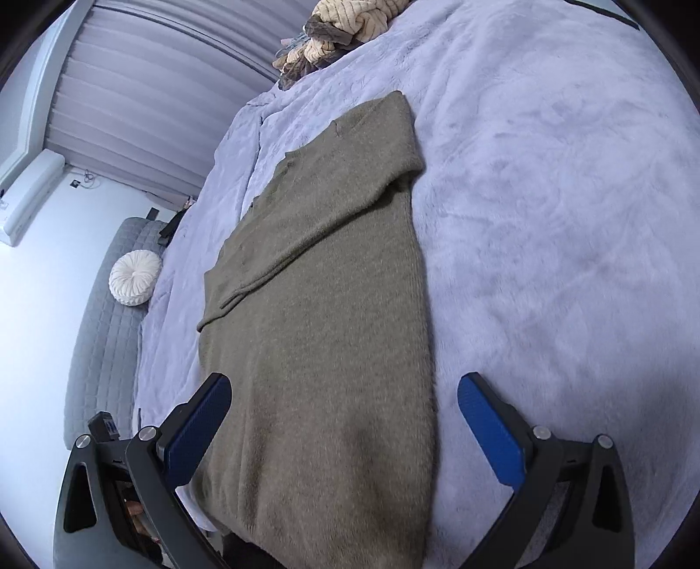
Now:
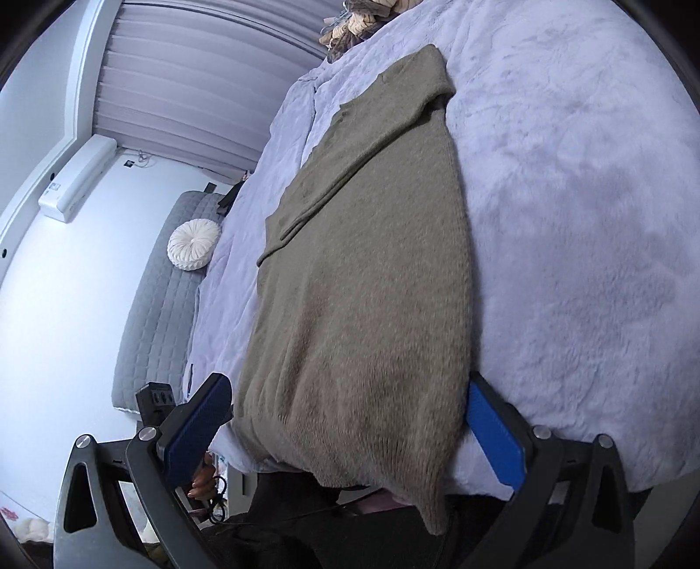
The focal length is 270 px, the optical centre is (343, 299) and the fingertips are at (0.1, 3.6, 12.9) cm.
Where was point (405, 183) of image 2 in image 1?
[360, 302]
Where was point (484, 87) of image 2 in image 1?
[466, 177]
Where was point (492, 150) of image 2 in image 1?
[473, 293]
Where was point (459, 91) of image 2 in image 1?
[431, 170]
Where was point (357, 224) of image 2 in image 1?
[303, 333]
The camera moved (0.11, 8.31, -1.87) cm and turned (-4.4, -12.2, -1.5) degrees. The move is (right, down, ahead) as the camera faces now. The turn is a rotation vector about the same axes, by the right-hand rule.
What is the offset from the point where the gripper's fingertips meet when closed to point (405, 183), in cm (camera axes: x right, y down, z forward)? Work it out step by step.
Match in image 1: (360, 302)
Lens distortion: too large to triangulate
Depth by eye ~ 20.1 cm
Right of the camera ~ 5.1 cm
Down from the camera ~ -9.5 cm
Offset = (right, down, depth) - fingertips = (5.1, -9.5, 20.1) - (0.1, 3.6, 12.9) = (5.0, -13.1, 7.2) cm
If I closed now, would that point be between the fingertips? no
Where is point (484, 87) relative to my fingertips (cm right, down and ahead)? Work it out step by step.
Match in image 1: (466, 177)
Lens distortion: too large to triangulate
Depth by eye ~ 14.7 cm
Right of the camera ~ 11.6 cm
Down from the camera ~ -17.5 cm
Offset = (right, down, depth) - fingertips = (11.6, -17.5, 14.7) - (0.1, 3.6, 12.9) = (11.5, -21.1, 1.8) cm
If I closed now, would that point be between the fingertips? no
